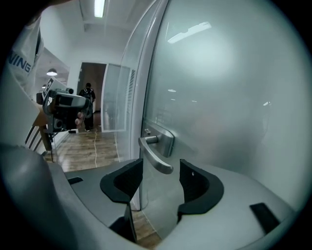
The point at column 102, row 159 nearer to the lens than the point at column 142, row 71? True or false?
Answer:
False.
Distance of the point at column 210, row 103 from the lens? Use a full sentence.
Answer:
The camera sees the point at column 210, row 103 at a depth of 10.1 cm.
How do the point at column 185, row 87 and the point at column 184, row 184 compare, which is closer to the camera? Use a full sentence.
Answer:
Comparing how far the point at column 185, row 87 and the point at column 184, row 184 are from the camera, the nearer is the point at column 184, row 184.
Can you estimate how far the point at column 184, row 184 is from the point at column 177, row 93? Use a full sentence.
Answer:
The direct distance between the point at column 177, row 93 and the point at column 184, row 184 works out to 17.2 cm.
